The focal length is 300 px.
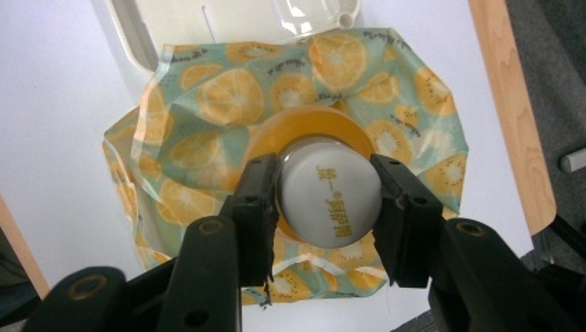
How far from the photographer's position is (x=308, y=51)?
23.8cm

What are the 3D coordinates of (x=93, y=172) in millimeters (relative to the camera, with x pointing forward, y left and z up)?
(265, 177, -6)

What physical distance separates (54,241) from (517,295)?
0.328 meters

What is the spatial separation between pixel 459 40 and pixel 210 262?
14.94 inches

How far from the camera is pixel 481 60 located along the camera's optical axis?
0.344 m

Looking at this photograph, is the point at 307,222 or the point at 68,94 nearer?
the point at 307,222

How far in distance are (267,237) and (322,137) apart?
0.056 m

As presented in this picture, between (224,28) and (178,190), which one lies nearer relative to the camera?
(178,190)

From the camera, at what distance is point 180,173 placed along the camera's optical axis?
26.8cm

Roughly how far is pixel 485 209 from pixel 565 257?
1201 mm

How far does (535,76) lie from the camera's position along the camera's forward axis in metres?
1.090

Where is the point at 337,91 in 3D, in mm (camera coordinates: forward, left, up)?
(246, -37, 60)

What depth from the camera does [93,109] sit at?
0.262 metres

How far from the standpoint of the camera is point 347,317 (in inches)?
13.00

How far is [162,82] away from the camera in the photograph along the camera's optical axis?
20.6cm

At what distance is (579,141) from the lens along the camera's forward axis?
115.9cm

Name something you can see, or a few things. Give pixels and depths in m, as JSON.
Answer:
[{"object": "bag", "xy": [209, 139], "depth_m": 0.270}, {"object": "white cap", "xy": [329, 201], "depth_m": 0.088}, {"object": "wooden strip", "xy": [513, 104], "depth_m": 0.383}]
